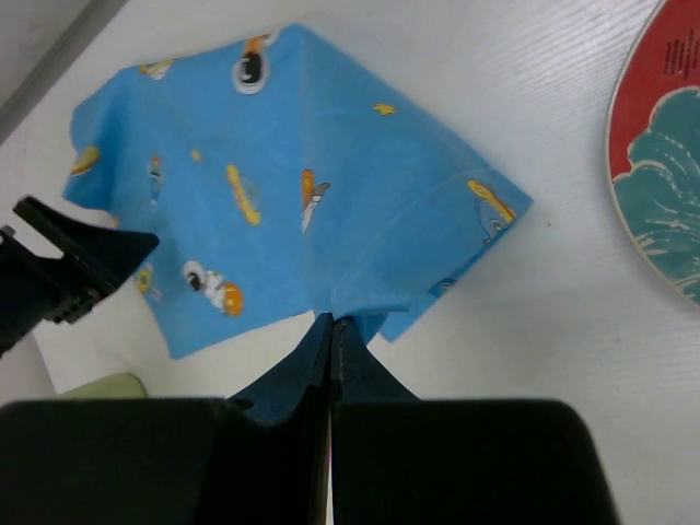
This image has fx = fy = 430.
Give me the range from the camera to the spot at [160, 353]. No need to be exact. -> 21 inches
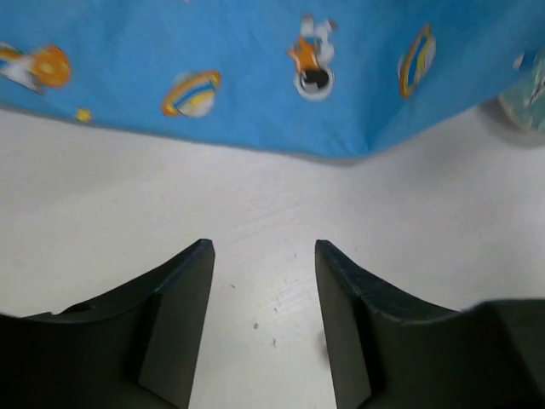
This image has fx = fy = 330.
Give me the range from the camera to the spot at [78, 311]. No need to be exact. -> 3 inches
